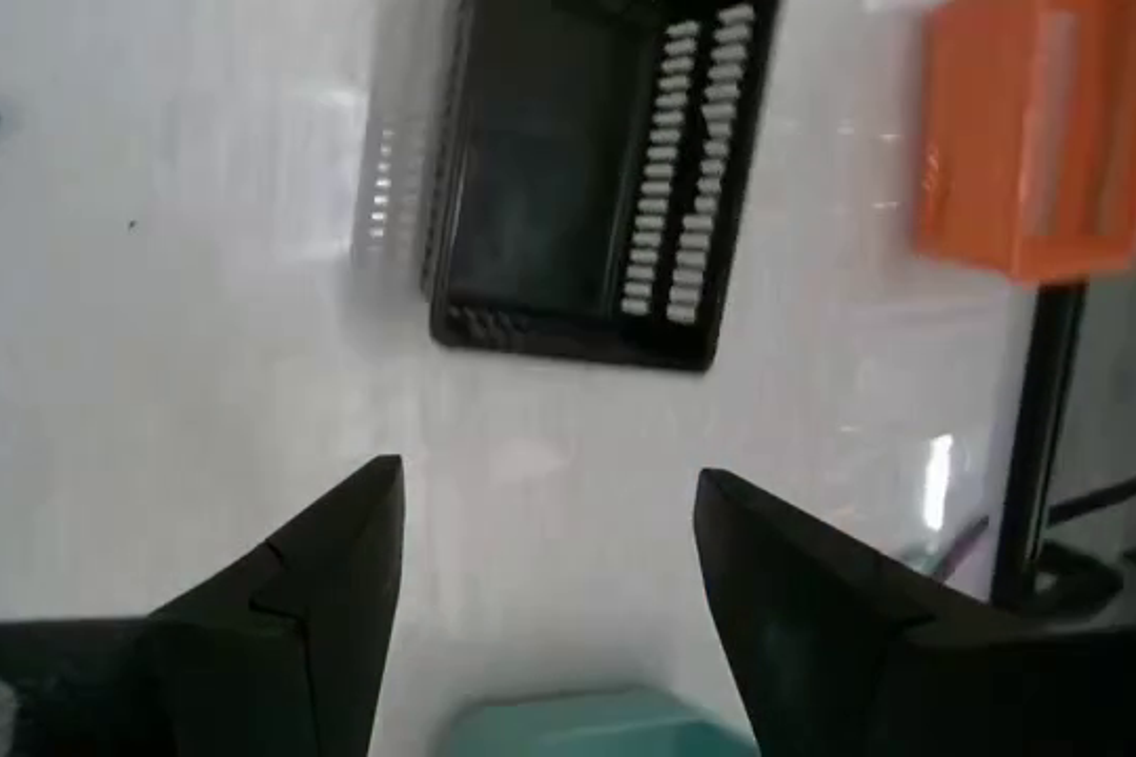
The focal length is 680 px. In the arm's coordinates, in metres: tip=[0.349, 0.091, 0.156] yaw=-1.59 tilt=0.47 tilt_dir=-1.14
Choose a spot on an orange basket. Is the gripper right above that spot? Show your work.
Orange basket: at (1080, 165)
Spot straight below the gripper: (338, 372)
Offset right in the image ≈ 0.401 m
Offset up in the image ≈ 0.095 m
Image right, in the arm's axes = (cos(yaw), sin(yaw)) = (cos(-1.59), sin(-1.59)) = (-0.019, -1.000)
Image up, in the arm's axes = (-sin(yaw), cos(yaw)) = (1.000, -0.019)
Move = offset right * image right + offset up * image up = 0.401 * (-0.019, -1.000) + 0.095 * (1.000, -0.019) = (0.087, -0.403) m
New position = tip + move = (0.349, 0.091) + (0.087, -0.403) = (0.436, -0.312) m
Distance to move = sqrt(0.087^2 + (-0.403)^2) = 0.412 m
Lined up (within 0.02 m)? 0.412 >= 0.02, so no
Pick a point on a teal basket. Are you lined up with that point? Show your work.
Teal basket: at (625, 724)
Spot straight below the gripper: (338, 372)
Offset right in the image ≈ 0.110 m
Offset up in the image ≈ -0.155 m
Image right, in the arm's axes = (cos(yaw), sin(yaw)) = (cos(-1.59), sin(-1.59)) = (-0.019, -1.000)
Image up, in the arm's axes = (-sin(yaw), cos(yaw)) = (1.000, -0.019)
Move = offset right * image right + offset up * image up = 0.110 * (-0.019, -1.000) + (-0.155) * (1.000, -0.019) = (-0.157, -0.107) m
New position = tip + move = (0.349, 0.091) + (-0.157, -0.107) = (0.192, -0.016) m
Distance to move = sqrt((-0.157)^2 + (-0.107)^2) = 0.190 m
Lined up (within 0.02 m)? 0.190 >= 0.02, so no
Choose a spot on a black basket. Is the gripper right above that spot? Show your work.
Black basket: at (575, 169)
Spot straight below the gripper: (338, 372)
Offset right in the image ≈ 0.096 m
Offset up in the image ≈ 0.077 m
Image right, in the arm's axes = (cos(yaw), sin(yaw)) = (cos(-1.59), sin(-1.59)) = (-0.019, -1.000)
Image up, in the arm's axes = (-sin(yaw), cos(yaw)) = (1.000, -0.019)
Move = offset right * image right + offset up * image up = 0.096 * (-0.019, -1.000) + 0.077 * (1.000, -0.019) = (0.075, -0.097) m
New position = tip + move = (0.349, 0.091) + (0.075, -0.097) = (0.424, -0.006) m
Distance to move = sqrt(0.075^2 + (-0.097)^2) = 0.123 m
Lined up (within 0.02 m)? 0.123 >= 0.02, so no
